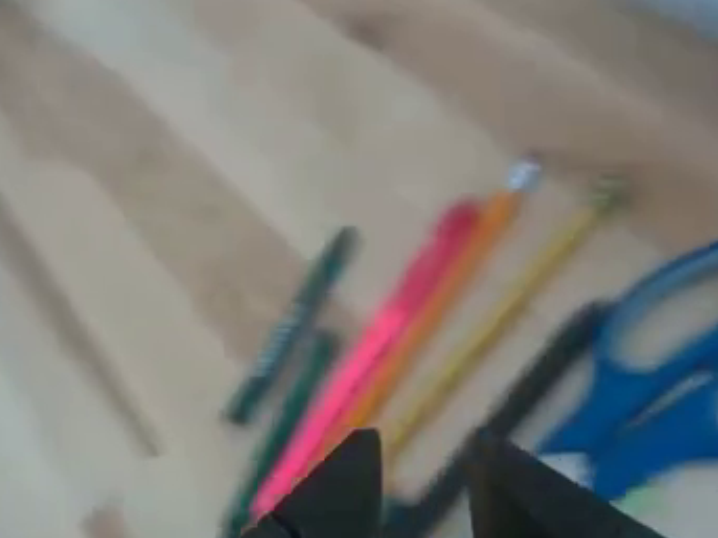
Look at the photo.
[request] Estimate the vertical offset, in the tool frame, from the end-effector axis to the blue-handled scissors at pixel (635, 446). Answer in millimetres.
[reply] Down 45 mm.
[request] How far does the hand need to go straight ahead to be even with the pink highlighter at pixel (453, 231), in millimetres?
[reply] ~151 mm.
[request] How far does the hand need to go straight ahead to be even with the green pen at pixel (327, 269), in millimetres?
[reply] ~166 mm.
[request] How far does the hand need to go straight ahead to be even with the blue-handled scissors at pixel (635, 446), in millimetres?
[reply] ~81 mm.
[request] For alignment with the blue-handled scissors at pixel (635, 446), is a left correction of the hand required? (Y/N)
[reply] N.
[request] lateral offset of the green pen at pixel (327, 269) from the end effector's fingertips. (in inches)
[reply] Left 0.9 in.
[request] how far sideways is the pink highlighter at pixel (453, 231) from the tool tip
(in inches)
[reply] Right 0.9 in.
